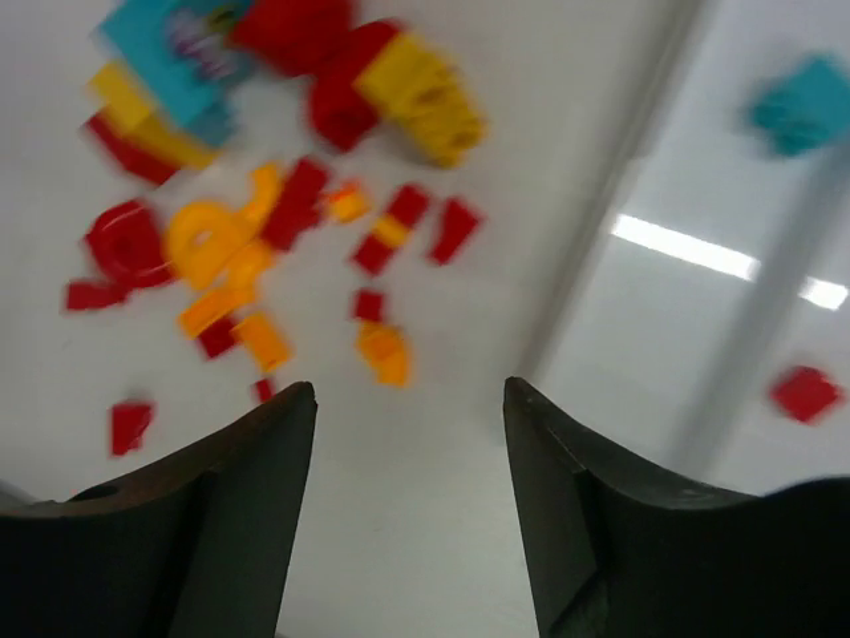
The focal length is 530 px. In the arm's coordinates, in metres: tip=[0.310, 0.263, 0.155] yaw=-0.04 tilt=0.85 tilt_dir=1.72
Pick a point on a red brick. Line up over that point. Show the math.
Red brick: at (806, 394)
Going straight down, the gripper lands at: (470, 347)
Offset right in the picture ≈ 0.150 m
Offset up in the picture ≈ -0.017 m
Picture right, in the arm's axes = (cos(yaw), sin(yaw)) = (cos(-0.04), sin(-0.04)) = (0.999, -0.040)
Picture up, in the arm's axes = (-sin(yaw), cos(yaw)) = (0.040, 0.999)
Move = offset right * picture right + offset up * picture up = 0.150 * (0.999, -0.040) + (-0.017) * (0.040, 0.999) = (0.149, -0.023) m
Goal = tip + move = (0.310, 0.263) + (0.149, -0.023) = (0.459, 0.240) m
Length of the move = sqrt(0.149^2 + (-0.023)^2) = 0.151 m
Already lined up (within 0.02 m)? 0.151 >= 0.02, so no
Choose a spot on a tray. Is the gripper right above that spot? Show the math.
Tray: at (624, 214)
Going straight down, the gripper lands at: (470, 347)
Offset right in the picture ≈ 0.075 m
Offset up in the picture ≈ 0.064 m
Picture right, in the arm's axes = (cos(yaw), sin(yaw)) = (cos(-0.04), sin(-0.04)) = (0.999, -0.040)
Picture up, in the arm's axes = (-sin(yaw), cos(yaw)) = (0.040, 0.999)
Move = offset right * picture right + offset up * picture up = 0.075 * (0.999, -0.040) + 0.064 * (0.040, 0.999) = (0.077, 0.061) m
Goal = tip + move = (0.310, 0.263) + (0.077, 0.061) = (0.387, 0.324) m
Length of the move = sqrt(0.077^2 + 0.061^2) = 0.098 m
Lined up (within 0.02 m)? 0.098 >= 0.02, so no
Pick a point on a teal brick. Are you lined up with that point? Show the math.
Teal brick: at (806, 112)
Going straight down, the gripper lands at: (470, 347)
Offset right in the picture ≈ 0.137 m
Offset up in the picture ≈ 0.097 m
Picture right, in the arm's axes = (cos(yaw), sin(yaw)) = (cos(-0.04), sin(-0.04)) = (0.999, -0.040)
Picture up, in the arm's axes = (-sin(yaw), cos(yaw)) = (0.040, 0.999)
Move = offset right * picture right + offset up * picture up = 0.137 * (0.999, -0.040) + 0.097 * (0.040, 0.999) = (0.141, 0.091) m
Goal = tip + move = (0.310, 0.263) + (0.141, 0.091) = (0.451, 0.354) m
Length of the move = sqrt(0.141^2 + 0.091^2) = 0.168 m
Lined up (within 0.02 m)? 0.168 >= 0.02, so no
